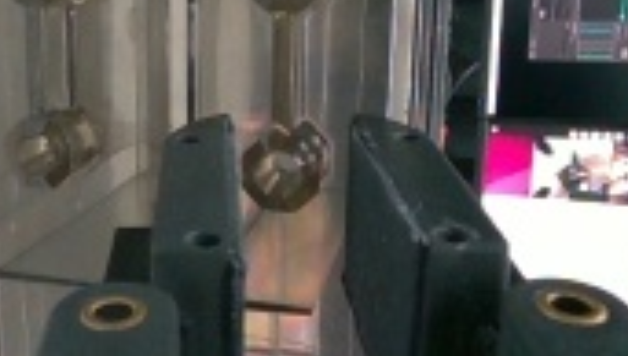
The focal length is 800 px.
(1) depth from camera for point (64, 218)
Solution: Roughly 4.0 in
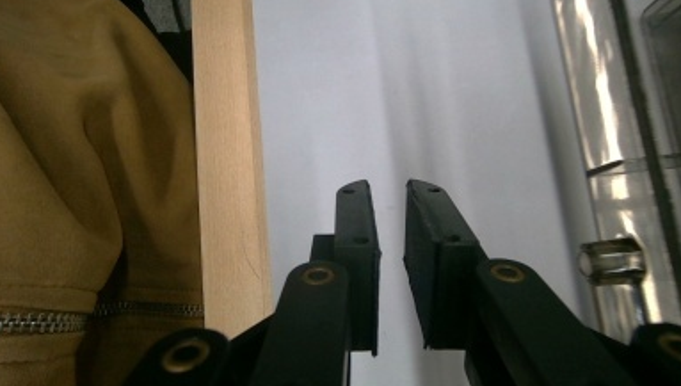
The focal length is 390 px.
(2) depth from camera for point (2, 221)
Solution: Roughly 5.3 in
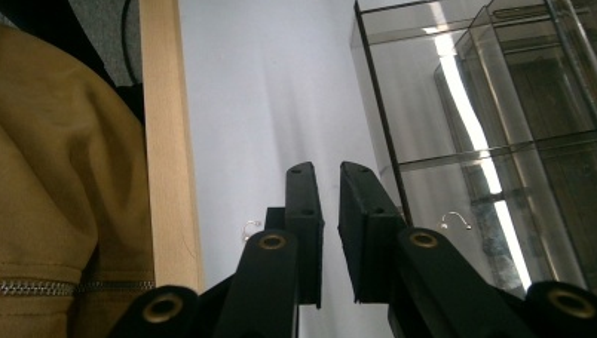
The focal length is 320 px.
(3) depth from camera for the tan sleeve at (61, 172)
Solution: Roughly 8.1 in
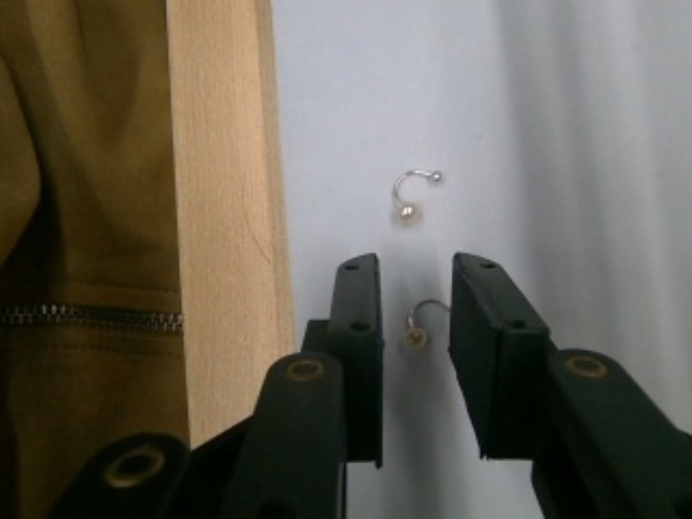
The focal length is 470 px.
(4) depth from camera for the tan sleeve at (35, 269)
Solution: Roughly 5.9 in
